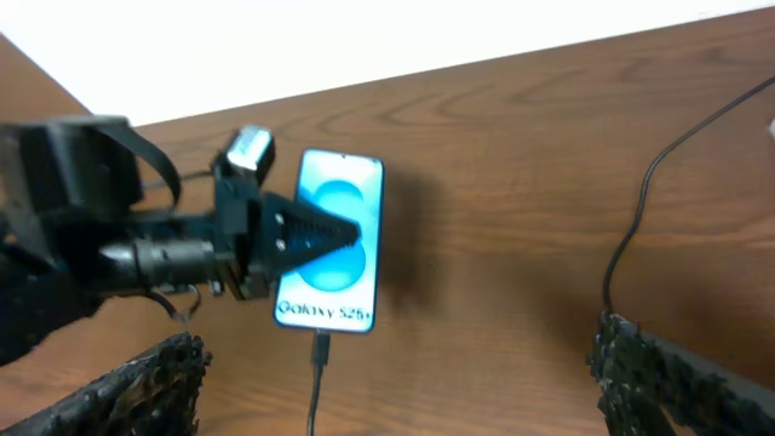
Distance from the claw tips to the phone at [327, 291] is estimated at 21.2 centimeters.
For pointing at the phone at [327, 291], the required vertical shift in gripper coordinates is down.
